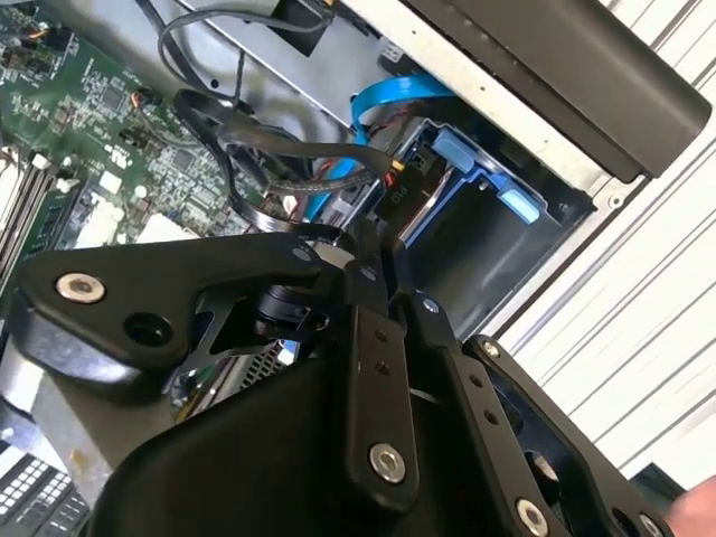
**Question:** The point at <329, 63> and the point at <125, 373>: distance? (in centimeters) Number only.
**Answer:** 18.0

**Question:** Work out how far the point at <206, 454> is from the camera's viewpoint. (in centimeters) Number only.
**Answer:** 6.4

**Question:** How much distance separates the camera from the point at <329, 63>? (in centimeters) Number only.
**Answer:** 20.7

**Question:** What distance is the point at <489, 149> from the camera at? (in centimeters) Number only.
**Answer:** 16.3

